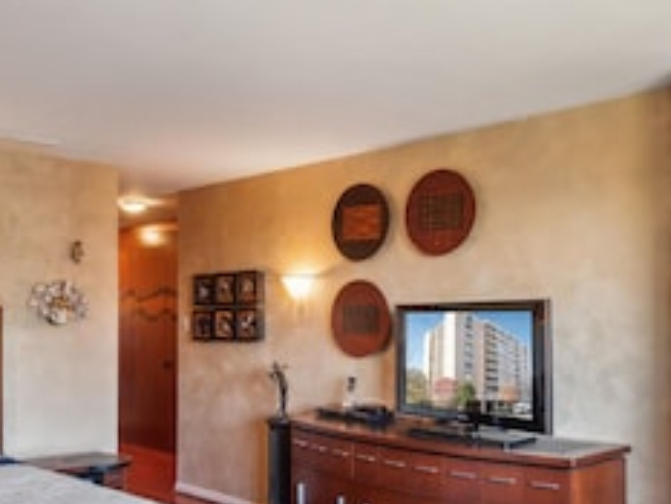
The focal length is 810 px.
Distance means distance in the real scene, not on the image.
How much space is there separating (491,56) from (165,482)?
4.74 m

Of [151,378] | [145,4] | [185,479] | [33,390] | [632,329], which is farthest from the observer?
[151,378]

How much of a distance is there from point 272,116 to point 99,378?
2264mm

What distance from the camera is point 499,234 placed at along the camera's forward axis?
454 centimetres

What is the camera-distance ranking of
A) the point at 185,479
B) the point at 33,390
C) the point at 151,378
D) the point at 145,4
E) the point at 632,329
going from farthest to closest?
1. the point at 151,378
2. the point at 185,479
3. the point at 33,390
4. the point at 632,329
5. the point at 145,4

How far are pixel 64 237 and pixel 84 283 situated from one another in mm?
333

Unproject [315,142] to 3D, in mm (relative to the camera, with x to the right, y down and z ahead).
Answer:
(-152, -635, 4924)

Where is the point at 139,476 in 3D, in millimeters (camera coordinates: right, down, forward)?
(-1783, 2024, 6985)

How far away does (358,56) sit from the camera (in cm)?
344

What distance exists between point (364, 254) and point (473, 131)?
102cm

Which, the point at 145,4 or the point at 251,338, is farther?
the point at 251,338

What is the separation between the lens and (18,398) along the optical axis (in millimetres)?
4923

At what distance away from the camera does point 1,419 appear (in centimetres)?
479

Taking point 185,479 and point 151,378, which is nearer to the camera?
point 185,479

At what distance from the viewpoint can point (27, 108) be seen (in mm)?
3993

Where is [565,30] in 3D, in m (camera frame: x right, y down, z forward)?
(0.83, -0.81, 3.23)

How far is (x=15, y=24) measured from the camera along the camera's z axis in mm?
2919

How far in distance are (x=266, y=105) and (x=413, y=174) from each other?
1.23 meters

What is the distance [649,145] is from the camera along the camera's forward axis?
403 cm

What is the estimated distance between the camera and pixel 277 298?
5748 mm

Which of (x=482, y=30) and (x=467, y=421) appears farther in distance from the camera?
(x=467, y=421)

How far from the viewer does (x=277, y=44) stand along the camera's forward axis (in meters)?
3.26

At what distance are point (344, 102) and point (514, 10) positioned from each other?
4.05 ft
